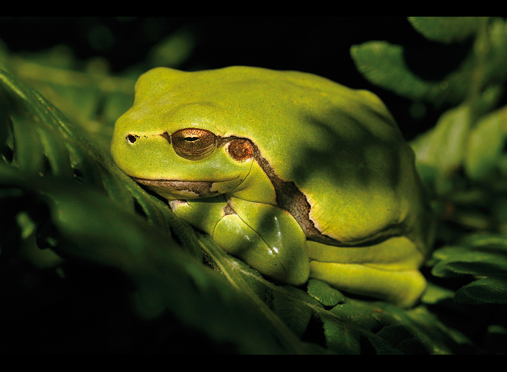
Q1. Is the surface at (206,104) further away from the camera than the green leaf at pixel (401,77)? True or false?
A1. false

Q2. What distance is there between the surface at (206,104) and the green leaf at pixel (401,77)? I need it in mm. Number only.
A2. 35

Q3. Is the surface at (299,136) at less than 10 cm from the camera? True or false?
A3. true

